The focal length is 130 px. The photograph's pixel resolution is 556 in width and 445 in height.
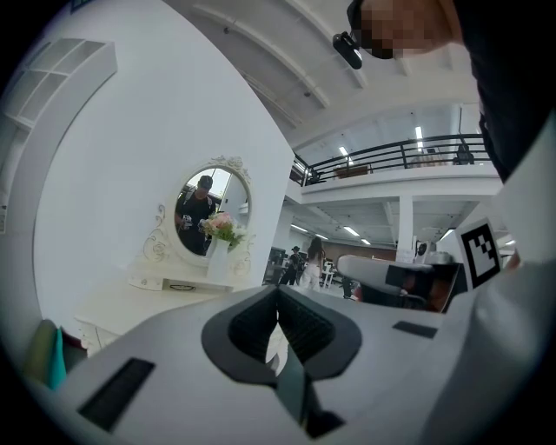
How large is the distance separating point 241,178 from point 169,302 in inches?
38.11

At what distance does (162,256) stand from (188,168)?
23.56 inches

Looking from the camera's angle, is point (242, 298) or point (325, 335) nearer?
point (325, 335)

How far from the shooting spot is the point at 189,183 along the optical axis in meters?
0.765

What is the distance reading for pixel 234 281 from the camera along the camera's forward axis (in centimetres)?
93.9

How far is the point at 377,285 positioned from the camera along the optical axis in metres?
0.097

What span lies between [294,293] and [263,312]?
27mm

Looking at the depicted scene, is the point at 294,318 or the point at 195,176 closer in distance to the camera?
the point at 294,318

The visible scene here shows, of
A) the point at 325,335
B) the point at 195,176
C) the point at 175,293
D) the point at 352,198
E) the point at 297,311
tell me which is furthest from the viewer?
the point at 352,198

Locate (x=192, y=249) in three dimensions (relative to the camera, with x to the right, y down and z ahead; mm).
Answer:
(-560, 185, 762)

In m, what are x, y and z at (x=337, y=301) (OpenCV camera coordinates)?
(0.040, 0.054, 0.076)

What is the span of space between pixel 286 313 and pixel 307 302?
2.7 centimetres

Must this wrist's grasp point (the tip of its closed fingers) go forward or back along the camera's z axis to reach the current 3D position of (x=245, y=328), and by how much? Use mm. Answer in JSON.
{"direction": "back", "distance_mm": 42}

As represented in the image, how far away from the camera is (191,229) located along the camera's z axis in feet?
2.523

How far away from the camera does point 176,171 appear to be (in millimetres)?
702

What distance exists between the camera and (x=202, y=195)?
823mm

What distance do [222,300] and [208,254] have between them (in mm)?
870

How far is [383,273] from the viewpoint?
0.321 ft

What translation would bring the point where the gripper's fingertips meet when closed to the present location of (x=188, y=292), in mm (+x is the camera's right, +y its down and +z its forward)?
(-583, 405, 583)

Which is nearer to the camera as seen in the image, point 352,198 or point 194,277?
point 194,277

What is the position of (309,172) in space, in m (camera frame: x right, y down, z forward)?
(0.970, -1.505, 3.798)

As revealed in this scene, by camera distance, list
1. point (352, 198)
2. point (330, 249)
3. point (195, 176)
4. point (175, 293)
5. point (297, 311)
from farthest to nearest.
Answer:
1. point (330, 249)
2. point (352, 198)
3. point (195, 176)
4. point (175, 293)
5. point (297, 311)

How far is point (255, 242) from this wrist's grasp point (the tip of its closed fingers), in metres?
1.006

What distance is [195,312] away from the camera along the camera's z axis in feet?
0.201

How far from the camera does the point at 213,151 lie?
0.855 metres

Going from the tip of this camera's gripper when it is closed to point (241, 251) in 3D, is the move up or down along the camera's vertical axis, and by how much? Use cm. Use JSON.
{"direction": "down", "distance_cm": 18.2}

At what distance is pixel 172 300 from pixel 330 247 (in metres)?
7.123
